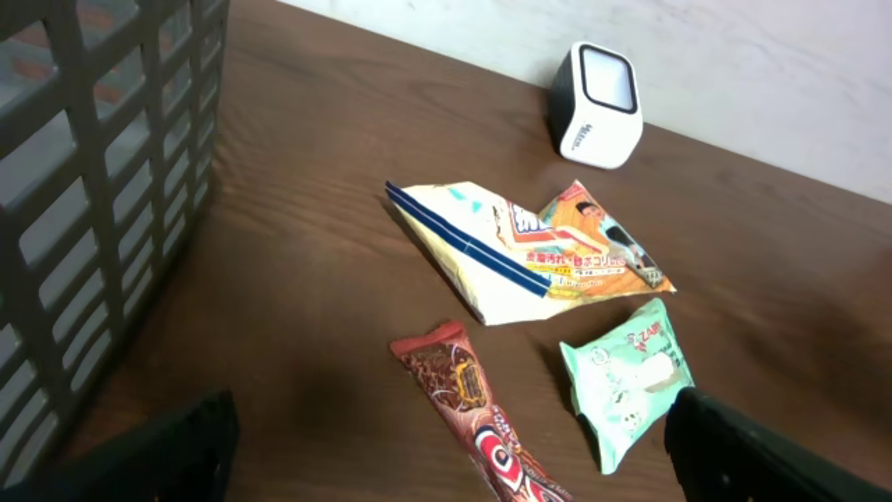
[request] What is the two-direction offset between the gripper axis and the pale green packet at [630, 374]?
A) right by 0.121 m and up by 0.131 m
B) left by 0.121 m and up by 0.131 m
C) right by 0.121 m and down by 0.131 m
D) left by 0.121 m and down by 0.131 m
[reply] C
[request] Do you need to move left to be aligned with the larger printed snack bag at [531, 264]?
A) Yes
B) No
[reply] B
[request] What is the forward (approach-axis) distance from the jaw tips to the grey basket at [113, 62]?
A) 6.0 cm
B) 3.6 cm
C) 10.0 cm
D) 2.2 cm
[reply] A
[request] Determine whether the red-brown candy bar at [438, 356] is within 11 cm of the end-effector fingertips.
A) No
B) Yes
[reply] A
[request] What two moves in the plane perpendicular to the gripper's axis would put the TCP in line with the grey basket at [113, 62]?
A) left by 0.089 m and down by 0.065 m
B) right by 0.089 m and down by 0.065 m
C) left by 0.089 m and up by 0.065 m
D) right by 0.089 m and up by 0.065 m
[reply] C
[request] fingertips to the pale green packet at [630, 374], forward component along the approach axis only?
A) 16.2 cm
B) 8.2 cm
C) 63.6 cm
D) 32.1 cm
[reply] A
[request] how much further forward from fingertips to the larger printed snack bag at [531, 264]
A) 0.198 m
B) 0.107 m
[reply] A
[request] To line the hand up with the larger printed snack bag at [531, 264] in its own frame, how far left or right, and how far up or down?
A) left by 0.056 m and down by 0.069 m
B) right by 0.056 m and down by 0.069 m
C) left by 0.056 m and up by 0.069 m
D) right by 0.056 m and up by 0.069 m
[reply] B
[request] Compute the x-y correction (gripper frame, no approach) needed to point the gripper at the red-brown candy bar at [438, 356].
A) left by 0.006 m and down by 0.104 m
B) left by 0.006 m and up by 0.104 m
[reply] A
